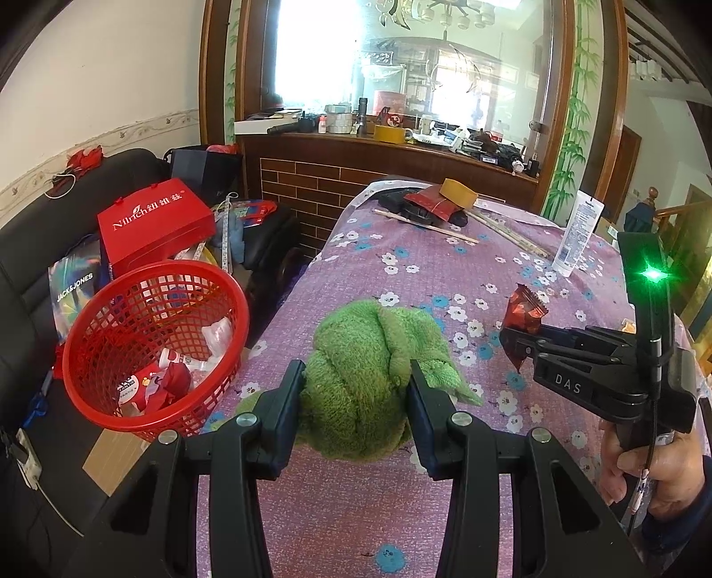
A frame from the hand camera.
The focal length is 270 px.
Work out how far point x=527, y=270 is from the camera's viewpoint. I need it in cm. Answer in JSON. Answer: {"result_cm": 39.4}
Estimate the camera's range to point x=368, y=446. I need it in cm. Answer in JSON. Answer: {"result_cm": 9.8}
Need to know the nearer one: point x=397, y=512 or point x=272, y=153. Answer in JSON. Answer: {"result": "point x=397, y=512"}
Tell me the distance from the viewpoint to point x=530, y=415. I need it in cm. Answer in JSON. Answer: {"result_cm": 19.4}
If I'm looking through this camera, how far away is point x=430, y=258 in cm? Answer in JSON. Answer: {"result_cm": 38.1}
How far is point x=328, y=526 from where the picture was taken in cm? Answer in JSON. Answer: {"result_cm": 12.4}
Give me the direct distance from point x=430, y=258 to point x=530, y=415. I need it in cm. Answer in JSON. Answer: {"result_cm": 25.2}
